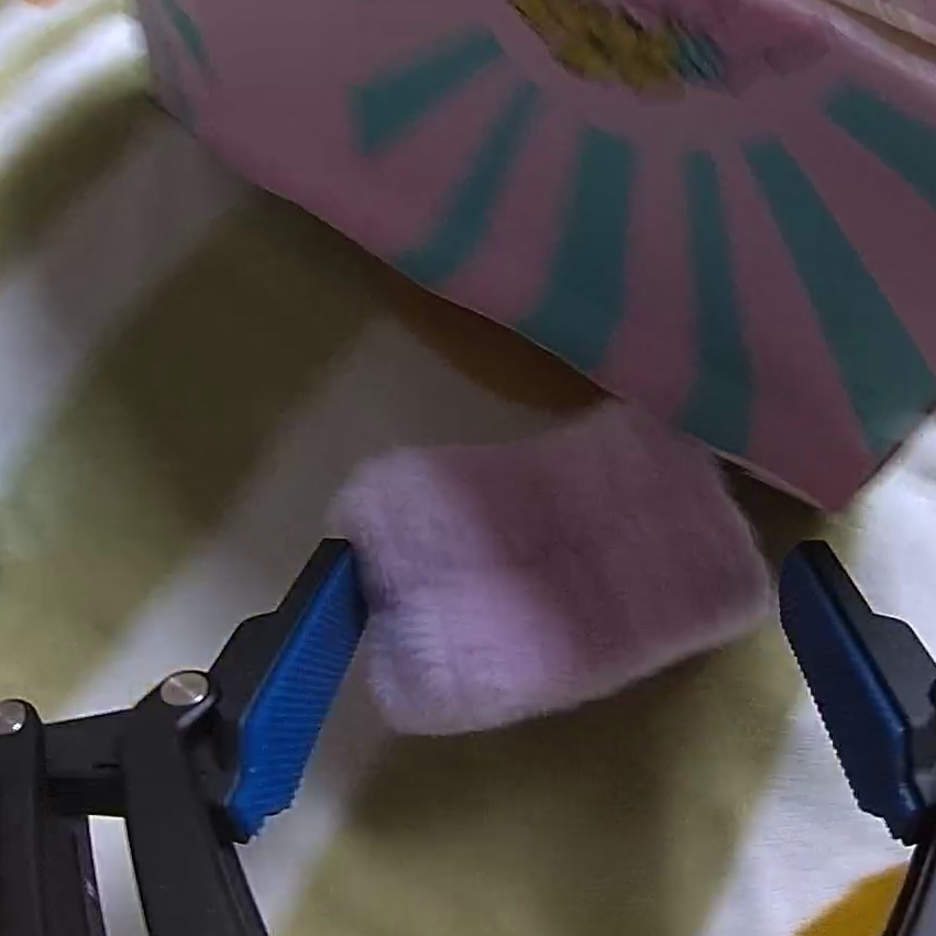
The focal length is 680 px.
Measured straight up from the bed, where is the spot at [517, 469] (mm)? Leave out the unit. 31
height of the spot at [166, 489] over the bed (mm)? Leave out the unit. 0
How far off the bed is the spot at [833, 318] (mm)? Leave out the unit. 56
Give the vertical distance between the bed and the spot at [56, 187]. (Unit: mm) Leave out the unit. 15
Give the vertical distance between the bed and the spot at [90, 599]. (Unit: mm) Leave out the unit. 0
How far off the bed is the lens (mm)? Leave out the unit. 137
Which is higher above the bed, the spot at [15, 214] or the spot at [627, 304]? spot at [627, 304]
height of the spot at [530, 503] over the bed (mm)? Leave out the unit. 30
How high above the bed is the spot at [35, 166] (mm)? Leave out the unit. 19
